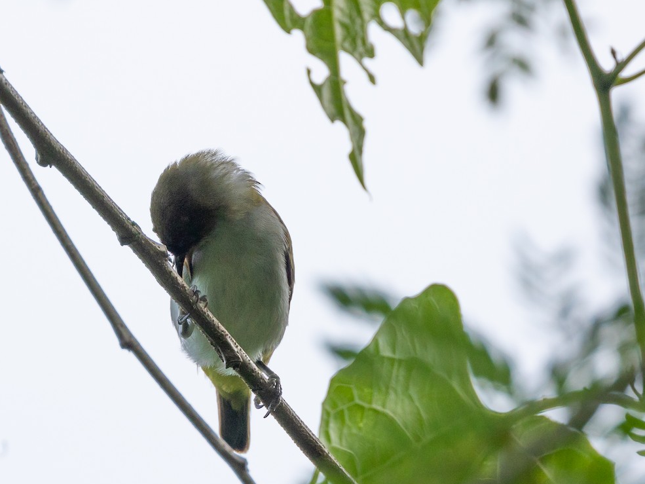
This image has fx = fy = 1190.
What's the z-distance of the bird at (226, 270) from the camera? Answer in a sentence. The camera is separated from the bird at (226, 270) by 14.3 inches.
